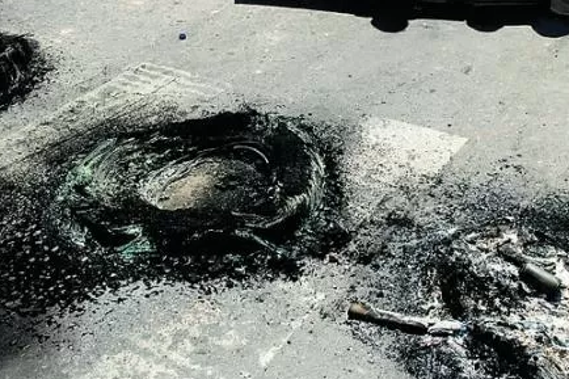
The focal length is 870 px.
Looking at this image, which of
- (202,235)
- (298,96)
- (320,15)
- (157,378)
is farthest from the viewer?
(320,15)

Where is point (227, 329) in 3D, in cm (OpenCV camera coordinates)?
(-23, 57, 359)

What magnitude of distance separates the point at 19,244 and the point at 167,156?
0.97m

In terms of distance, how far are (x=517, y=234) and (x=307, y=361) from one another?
1.26m

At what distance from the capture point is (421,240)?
4.04 metres

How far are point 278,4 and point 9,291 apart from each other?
3705 mm

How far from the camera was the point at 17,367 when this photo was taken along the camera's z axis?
3460mm

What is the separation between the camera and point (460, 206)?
4267 millimetres

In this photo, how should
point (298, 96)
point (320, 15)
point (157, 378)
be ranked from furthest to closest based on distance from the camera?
point (320, 15), point (298, 96), point (157, 378)

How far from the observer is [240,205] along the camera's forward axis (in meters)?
4.33

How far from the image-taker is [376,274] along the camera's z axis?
3.83 metres

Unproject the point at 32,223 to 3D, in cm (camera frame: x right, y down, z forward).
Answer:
(-123, 16, 429)

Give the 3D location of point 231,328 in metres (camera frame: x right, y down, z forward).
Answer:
(-0.21, 0.56, 3.59)

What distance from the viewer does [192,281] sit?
3.87 metres

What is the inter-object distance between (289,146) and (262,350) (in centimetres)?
161

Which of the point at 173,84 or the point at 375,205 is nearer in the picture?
the point at 375,205

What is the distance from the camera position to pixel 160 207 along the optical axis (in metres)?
4.33

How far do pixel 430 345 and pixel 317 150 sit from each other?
5.31ft

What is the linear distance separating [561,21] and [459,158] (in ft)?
7.33

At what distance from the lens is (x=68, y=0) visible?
6994 mm

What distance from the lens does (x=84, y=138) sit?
501 cm

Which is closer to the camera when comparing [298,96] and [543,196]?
[543,196]
